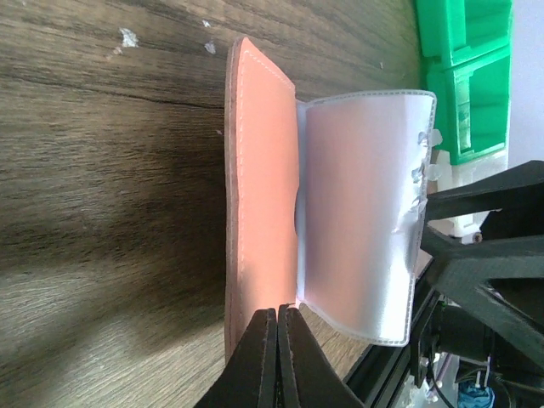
The surface at 335,216 lies at roughly 5.1 inches from the camera.
Between the surface at 329,54 and the surface at 477,267, the nearer to the camera turns out to be the surface at 477,267.
The real-world distance between the surface at 477,267 and the surface at 329,54 is approximately 5.6 inches.
Looking through the camera, the surface at 138,211 is about 4.0 inches away.
The estimated depth of the surface at 476,285 from the camera is 4.5 inches.
The distance from the camera to the surface at 18,102 comes out to 3.0 inches.
